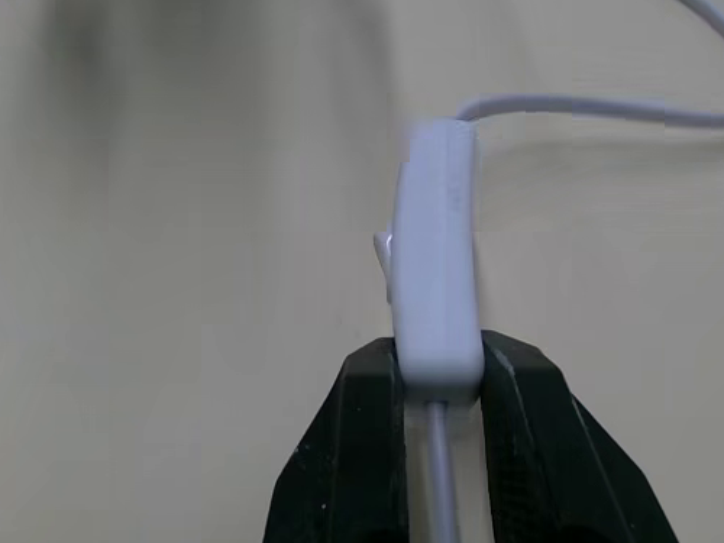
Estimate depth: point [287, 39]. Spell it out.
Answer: Nineteen centimetres
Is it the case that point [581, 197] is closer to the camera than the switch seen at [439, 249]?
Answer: No
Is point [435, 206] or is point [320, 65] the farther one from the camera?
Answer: Point [320, 65]
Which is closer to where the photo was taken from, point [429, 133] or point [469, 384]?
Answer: Point [469, 384]
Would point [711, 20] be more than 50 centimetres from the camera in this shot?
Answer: No
